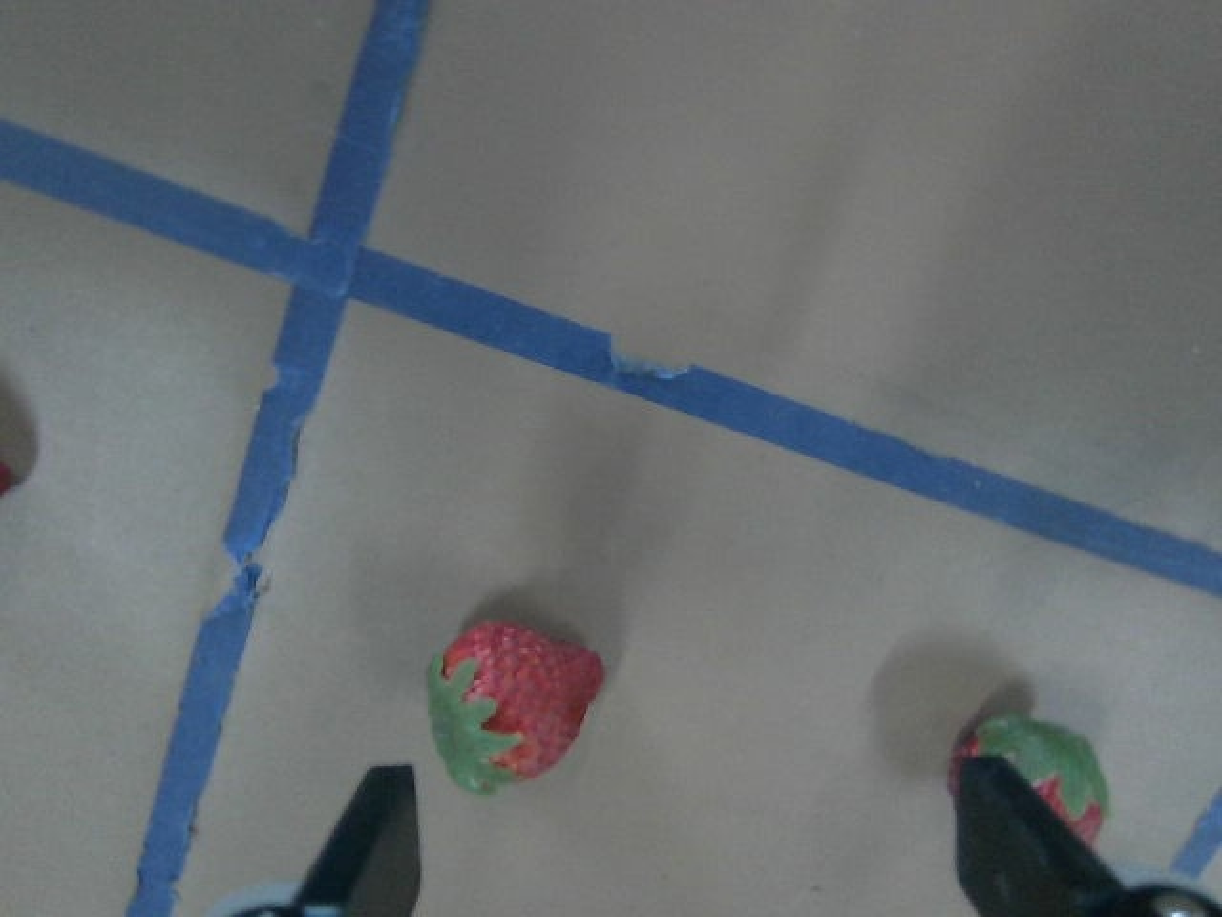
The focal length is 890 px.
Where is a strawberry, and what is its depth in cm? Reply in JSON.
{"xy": [510, 688], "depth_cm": 16.7}
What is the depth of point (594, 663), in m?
0.188
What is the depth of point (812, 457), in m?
0.183
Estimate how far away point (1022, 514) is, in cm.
19.1
